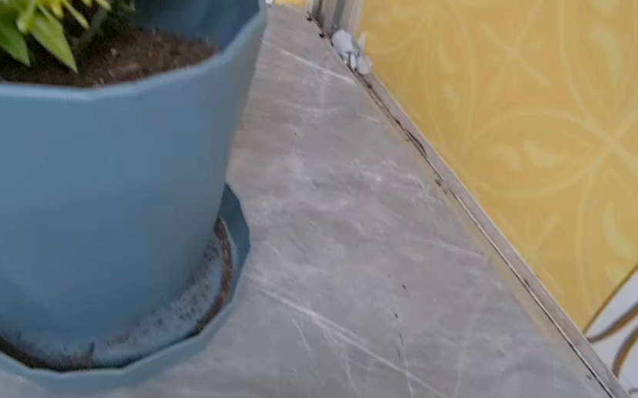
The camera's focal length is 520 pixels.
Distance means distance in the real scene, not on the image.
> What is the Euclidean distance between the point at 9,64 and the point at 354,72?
35.1 centimetres
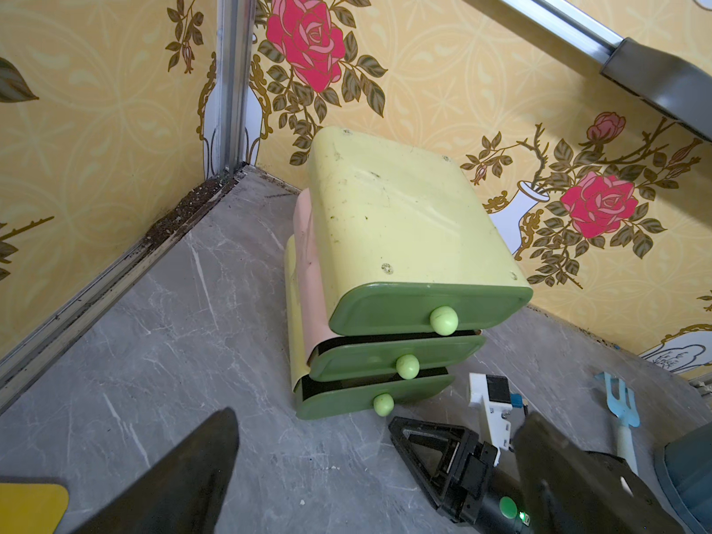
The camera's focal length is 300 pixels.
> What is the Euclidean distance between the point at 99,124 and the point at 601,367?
89.0 centimetres
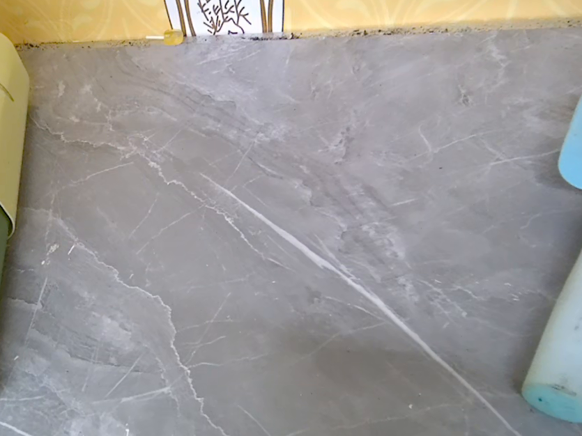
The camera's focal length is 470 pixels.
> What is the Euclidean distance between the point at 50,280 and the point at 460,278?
26.3 centimetres
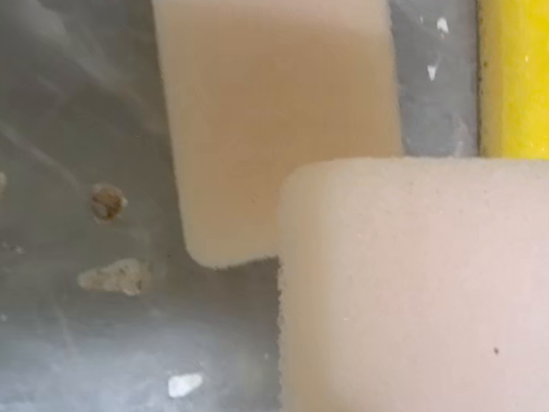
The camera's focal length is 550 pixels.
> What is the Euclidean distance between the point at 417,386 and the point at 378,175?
3.5 centimetres
